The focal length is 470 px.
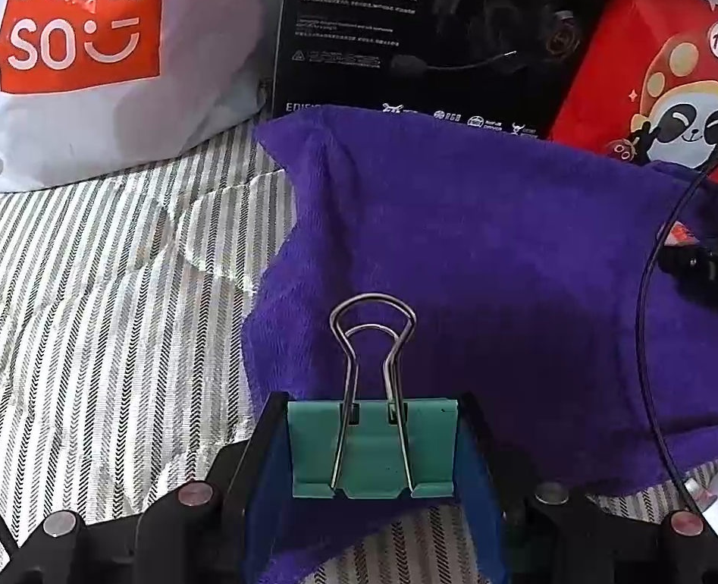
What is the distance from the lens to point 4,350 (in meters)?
0.177

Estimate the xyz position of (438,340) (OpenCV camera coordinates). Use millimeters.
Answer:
(37, 22, 213)

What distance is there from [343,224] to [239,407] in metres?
0.104

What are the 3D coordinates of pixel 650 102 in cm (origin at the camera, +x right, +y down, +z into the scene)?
(21.8, -14.2, 27.8)

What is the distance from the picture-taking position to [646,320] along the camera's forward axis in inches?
9.64

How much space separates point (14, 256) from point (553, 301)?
0.987 ft

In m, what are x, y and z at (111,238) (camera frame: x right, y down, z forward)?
(-0.134, -0.028, 0.225)

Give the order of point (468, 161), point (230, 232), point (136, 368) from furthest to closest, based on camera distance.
1. point (468, 161)
2. point (230, 232)
3. point (136, 368)

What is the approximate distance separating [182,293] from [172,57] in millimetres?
115

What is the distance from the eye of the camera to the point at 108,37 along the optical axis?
0.520 feet

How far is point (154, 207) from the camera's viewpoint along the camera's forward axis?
243 millimetres

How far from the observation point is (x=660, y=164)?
0.311 meters

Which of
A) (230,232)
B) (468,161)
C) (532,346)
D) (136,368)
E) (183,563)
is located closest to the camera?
(183,563)

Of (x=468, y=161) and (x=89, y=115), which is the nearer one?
(x=89, y=115)

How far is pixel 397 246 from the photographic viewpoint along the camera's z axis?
24.4 centimetres

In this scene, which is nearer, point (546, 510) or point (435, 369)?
point (546, 510)

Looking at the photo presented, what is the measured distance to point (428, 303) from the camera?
22.5cm

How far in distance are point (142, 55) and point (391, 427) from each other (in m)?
0.190

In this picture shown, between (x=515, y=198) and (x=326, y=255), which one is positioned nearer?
(x=326, y=255)

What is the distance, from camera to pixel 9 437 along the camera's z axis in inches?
6.04

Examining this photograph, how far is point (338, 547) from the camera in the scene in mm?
153

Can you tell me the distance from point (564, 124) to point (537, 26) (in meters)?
0.085

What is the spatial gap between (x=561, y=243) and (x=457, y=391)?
132mm
